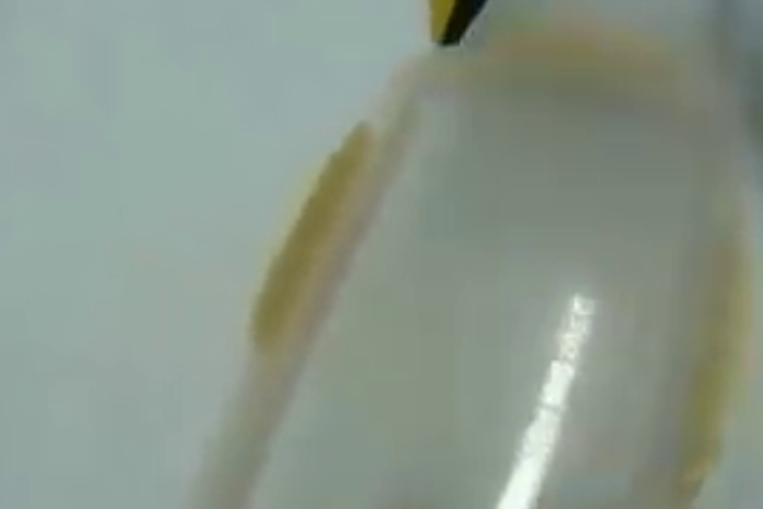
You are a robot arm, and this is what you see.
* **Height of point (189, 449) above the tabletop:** 0.0 centimeters.
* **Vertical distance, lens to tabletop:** 14.4 centimeters.
